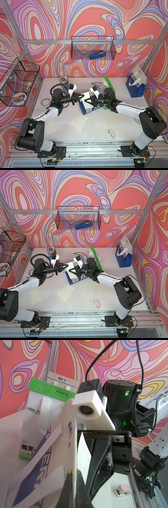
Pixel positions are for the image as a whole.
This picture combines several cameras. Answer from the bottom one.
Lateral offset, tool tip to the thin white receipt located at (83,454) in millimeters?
Right 13 mm
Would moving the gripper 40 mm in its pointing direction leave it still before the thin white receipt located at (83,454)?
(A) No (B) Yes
(A) No
